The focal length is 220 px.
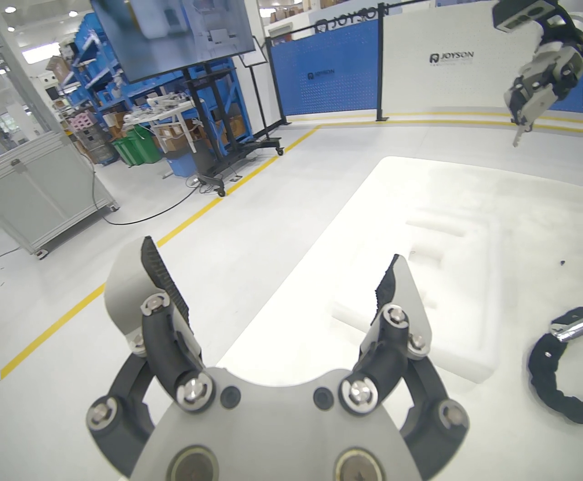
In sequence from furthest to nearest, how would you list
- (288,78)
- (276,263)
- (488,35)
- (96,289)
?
(288,78) > (488,35) > (96,289) > (276,263)

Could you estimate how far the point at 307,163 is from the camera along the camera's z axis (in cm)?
226.7

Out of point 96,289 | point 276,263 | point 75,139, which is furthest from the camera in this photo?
point 75,139

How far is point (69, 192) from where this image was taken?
83.60 inches

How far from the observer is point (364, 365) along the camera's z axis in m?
0.07

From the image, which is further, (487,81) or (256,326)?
(487,81)

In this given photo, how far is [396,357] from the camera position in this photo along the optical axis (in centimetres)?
6.9

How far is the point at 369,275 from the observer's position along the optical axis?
1.148 ft

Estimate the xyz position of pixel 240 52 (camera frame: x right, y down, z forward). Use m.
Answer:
(-0.382, -1.940, 2.095)

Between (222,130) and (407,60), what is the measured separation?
2.26m

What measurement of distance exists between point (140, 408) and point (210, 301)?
1.18 metres

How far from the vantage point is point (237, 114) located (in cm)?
290.4

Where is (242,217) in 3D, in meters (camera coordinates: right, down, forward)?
(-0.288, -0.224, 1.755)

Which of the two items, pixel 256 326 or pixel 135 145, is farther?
pixel 135 145

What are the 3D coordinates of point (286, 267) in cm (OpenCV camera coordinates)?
(4.6, 13.0, 124.9)

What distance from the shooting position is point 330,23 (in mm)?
2463

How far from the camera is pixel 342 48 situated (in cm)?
252.7

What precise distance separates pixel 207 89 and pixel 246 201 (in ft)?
4.67

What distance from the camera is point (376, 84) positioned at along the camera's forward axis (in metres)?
2.58

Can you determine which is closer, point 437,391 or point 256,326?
point 437,391

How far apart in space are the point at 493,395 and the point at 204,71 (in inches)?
113.61

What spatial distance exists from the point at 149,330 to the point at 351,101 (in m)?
3.58

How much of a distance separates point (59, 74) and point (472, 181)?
652.3cm
